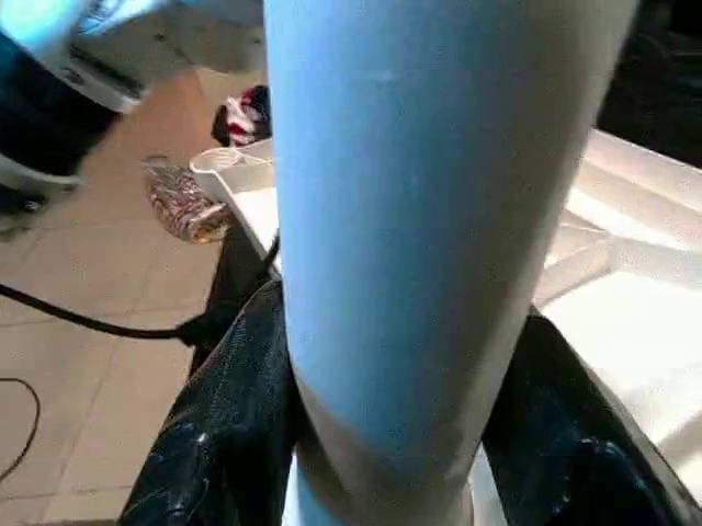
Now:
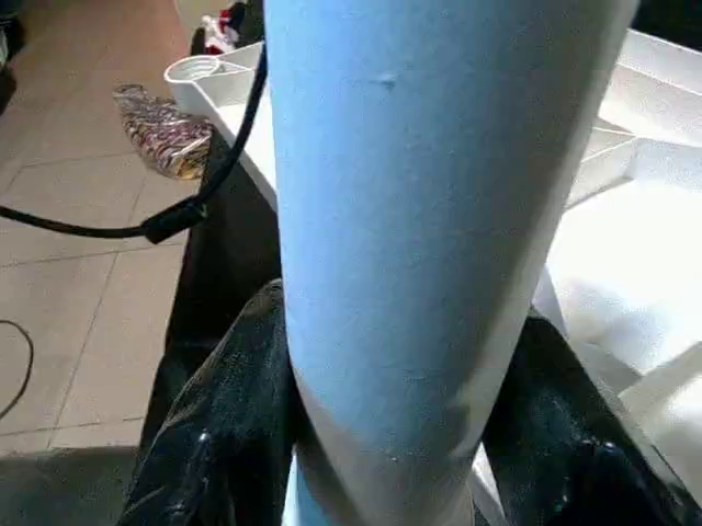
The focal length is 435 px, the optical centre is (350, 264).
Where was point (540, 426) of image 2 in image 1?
on the gripper
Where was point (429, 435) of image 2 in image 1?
on the gripper
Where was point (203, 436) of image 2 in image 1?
on the gripper
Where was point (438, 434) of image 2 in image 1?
on the gripper
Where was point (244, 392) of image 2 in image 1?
on the gripper
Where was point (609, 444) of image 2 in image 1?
on the gripper
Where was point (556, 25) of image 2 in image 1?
on the gripper
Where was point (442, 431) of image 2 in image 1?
on the gripper
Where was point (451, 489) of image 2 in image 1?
on the gripper
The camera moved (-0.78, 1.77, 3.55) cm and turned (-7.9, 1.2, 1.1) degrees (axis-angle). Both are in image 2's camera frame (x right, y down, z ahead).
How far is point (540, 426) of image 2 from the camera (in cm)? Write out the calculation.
Match in image 1: it moves with the camera, so can't triangulate
Depth ≈ 6.2 cm
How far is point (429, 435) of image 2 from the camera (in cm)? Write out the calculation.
Match in image 1: it moves with the camera, so can't triangulate
Depth ≈ 6.7 cm
